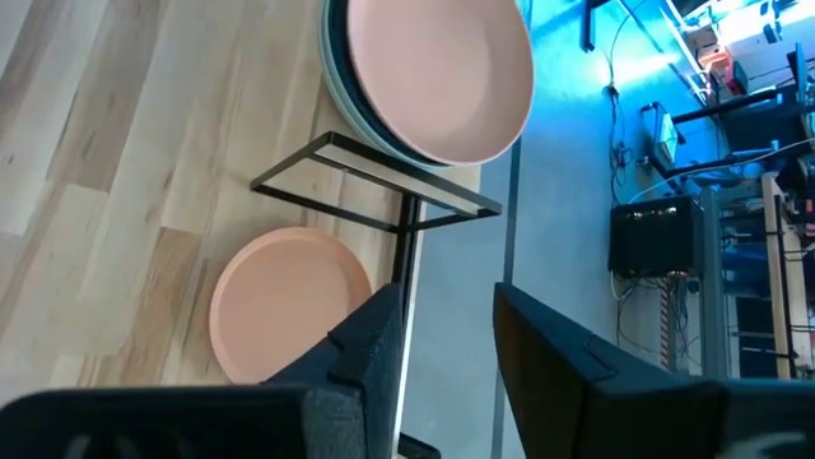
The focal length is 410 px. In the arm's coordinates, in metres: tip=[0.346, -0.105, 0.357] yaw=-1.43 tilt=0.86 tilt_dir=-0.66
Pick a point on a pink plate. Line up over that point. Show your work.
Pink plate: pixel (439, 50)
Going straight down, the gripper lands at: (176, 306)
Error right in the picture ~ 0.159 m
Error up in the picture ~ 0.236 m
Picture right, in the arm's axes = (cos(yaw), sin(yaw)) = (cos(-1.43), sin(-1.43)) = (0.140, -0.990)
Picture up, in the arm's axes = (-sin(yaw), cos(yaw)) = (0.990, 0.140)
Move = error right * picture right + error up * picture up = 0.159 * (0.140, -0.990) + 0.236 * (0.990, 0.140) = (0.256, -0.124) m
Goal = tip + move = (0.346, -0.105) + (0.256, -0.124) = (0.602, -0.229) m
Length of the move = sqrt(0.256**2 + (-0.124)**2) = 0.284 m
Lined up to begin with (within 0.02 m)? 0.284 >= 0.02, so no
